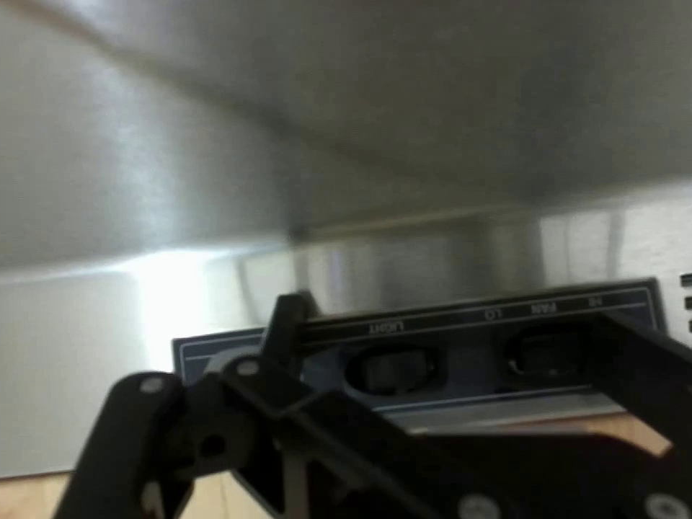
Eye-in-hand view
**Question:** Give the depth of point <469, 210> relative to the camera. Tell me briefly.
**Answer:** Close to 15.5 centimeters.

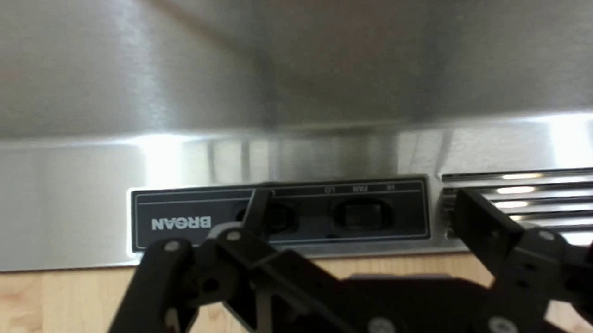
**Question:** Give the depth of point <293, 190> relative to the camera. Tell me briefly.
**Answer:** Close to 16.5 centimeters.

